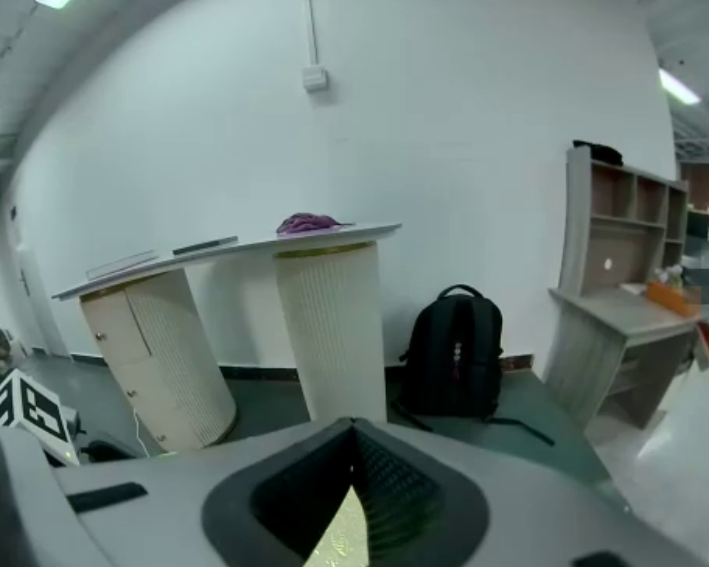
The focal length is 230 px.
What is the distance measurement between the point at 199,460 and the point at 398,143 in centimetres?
94.6

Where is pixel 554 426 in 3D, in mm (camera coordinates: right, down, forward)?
(779, 528, 638)

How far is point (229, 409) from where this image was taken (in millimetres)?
848

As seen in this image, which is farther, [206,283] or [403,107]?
[206,283]

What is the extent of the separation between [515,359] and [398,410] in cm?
64.3

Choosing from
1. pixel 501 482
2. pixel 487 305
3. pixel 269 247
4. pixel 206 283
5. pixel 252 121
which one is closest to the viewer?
pixel 501 482

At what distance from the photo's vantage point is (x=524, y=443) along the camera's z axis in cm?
61.0

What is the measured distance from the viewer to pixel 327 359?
0.58 meters

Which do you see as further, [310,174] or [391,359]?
[391,359]

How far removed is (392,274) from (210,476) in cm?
90.0

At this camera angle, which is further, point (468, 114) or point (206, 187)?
point (206, 187)

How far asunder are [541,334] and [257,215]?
55.04 inches

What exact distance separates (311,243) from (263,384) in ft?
3.28

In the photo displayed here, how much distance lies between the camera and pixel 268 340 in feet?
3.55

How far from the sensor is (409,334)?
991 mm

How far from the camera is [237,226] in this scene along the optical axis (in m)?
0.92

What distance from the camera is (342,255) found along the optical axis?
1.645 feet

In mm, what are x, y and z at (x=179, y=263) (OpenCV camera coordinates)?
(-391, -54, 457)

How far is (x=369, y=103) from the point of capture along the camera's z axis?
2.467 ft

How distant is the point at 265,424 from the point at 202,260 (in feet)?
2.54

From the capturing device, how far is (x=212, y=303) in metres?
1.05

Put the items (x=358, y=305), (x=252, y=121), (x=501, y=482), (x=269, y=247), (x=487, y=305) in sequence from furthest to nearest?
(x=252, y=121)
(x=487, y=305)
(x=358, y=305)
(x=269, y=247)
(x=501, y=482)

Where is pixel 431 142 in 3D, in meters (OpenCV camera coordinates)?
(0.274, -0.516, 0.774)
